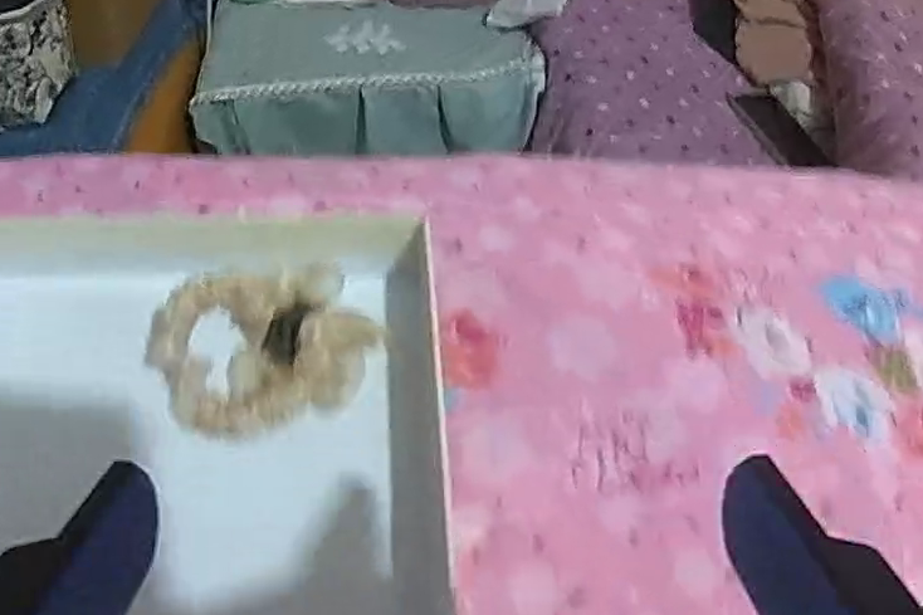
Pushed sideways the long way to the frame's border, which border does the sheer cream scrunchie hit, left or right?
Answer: right
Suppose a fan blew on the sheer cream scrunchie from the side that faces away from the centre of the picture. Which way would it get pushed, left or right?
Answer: right
